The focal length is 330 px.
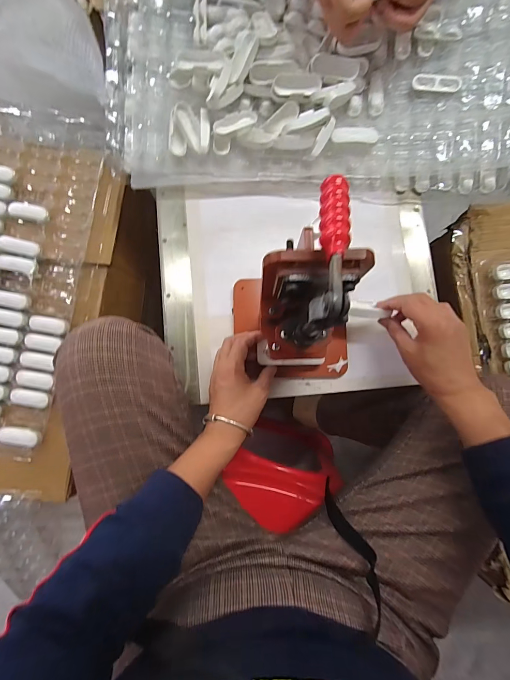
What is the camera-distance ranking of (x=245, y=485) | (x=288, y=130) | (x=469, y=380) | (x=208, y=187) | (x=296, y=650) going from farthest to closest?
(x=245, y=485), (x=208, y=187), (x=288, y=130), (x=469, y=380), (x=296, y=650)

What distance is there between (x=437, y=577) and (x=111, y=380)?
16.47 inches

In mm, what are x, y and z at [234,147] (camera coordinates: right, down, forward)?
(-29, -277, 470)

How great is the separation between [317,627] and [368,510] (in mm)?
144

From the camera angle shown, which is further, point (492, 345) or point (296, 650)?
point (492, 345)

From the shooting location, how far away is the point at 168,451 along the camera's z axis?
375 mm

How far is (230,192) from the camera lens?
1.653 ft

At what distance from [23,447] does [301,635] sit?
48.4 cm

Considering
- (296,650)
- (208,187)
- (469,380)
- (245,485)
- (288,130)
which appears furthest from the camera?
(245,485)

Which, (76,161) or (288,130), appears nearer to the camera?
(288,130)

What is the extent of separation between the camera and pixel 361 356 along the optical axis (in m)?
0.465

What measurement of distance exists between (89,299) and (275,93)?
0.427m

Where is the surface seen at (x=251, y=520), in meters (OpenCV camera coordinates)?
(-0.004, 0.235, 0.424)

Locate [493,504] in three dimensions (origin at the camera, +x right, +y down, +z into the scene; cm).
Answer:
(22.9, 15.8, 31.4)

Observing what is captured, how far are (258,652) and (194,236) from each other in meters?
0.479

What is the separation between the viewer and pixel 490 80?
1.531 ft

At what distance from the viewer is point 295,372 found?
17.91 inches

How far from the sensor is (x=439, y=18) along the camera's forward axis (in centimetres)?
45.8

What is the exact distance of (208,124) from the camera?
45.0 centimetres

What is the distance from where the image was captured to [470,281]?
1.754 feet

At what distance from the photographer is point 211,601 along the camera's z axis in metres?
0.318

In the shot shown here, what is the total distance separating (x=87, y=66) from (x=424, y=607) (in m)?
0.920

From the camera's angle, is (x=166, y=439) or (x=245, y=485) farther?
(x=245, y=485)
